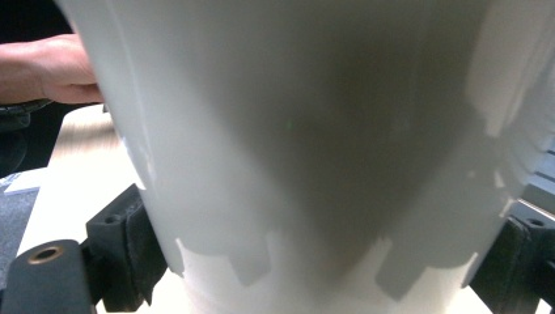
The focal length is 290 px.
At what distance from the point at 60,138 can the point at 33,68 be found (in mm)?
82

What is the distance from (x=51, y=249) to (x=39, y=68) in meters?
0.23

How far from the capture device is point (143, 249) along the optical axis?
6.9 cm

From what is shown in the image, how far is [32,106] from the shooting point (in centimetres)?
26.4

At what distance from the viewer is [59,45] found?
22.2cm

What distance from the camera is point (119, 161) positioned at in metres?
0.25

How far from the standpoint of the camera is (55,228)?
18.2 centimetres

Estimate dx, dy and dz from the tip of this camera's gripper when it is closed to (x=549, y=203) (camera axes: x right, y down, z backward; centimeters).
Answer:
(16.3, 2.3, -6.6)

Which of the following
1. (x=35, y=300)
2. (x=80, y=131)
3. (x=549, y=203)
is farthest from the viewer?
(x=80, y=131)

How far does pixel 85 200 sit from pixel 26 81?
121 millimetres

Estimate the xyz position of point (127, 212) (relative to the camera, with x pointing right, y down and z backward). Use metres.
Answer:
(-0.035, 0.013, -0.066)

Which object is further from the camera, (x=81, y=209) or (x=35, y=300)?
(x=81, y=209)

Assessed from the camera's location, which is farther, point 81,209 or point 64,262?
point 81,209

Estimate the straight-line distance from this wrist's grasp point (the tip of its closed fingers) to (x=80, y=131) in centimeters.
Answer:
28.6

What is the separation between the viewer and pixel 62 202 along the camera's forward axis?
20.4 cm

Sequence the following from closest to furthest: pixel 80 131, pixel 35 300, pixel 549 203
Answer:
pixel 35 300 → pixel 549 203 → pixel 80 131

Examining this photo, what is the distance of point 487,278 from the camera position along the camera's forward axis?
7.0cm

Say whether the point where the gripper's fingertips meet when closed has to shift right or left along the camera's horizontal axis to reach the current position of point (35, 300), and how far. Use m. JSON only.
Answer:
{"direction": "left", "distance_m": 0.050}

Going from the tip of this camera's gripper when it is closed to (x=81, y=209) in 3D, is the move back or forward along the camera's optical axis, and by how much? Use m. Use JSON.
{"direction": "forward", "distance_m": 0.084}

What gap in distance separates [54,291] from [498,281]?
94 mm

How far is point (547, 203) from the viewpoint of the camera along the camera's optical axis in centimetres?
17.9

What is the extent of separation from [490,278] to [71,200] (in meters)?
0.24

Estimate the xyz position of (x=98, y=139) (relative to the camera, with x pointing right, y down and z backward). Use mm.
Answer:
(-177, -17, -281)

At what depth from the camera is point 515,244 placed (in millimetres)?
64

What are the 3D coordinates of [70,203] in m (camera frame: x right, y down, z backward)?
(-0.148, 0.033, -0.202)

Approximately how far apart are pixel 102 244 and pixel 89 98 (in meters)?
0.24
